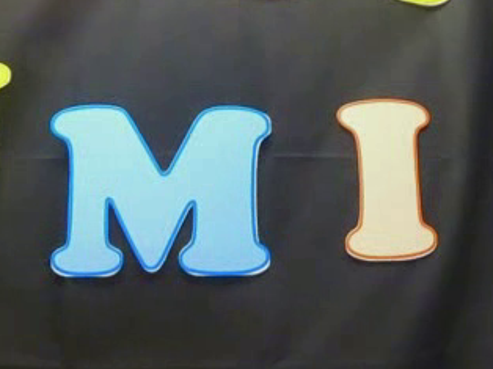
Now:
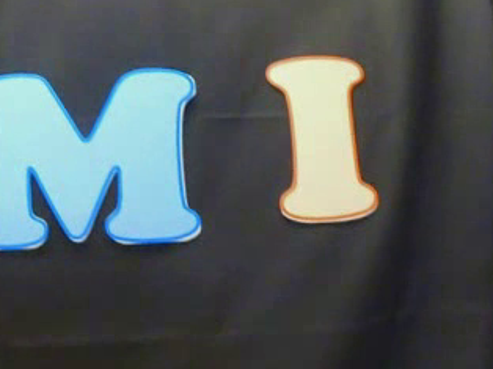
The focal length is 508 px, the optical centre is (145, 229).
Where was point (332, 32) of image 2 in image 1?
[399, 74]
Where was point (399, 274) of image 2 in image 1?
[451, 311]
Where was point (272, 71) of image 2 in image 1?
[343, 112]
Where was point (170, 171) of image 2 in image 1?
[244, 208]
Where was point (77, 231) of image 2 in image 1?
[151, 262]
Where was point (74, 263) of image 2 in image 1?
[146, 291]
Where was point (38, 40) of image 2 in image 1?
[116, 69]
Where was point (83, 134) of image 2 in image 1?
[162, 167]
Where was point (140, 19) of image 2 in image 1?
[217, 54]
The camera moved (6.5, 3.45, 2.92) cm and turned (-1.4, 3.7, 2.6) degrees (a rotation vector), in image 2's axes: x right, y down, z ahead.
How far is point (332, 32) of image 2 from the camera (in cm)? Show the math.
Same point in image 1: (399, 74)
Lens distortion: too large to triangulate
Depth by eye ~ 77.1 cm
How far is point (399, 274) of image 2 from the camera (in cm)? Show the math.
Same point in image 1: (451, 311)
Lens distortion: too large to triangulate
Depth by eye ~ 77.5 cm
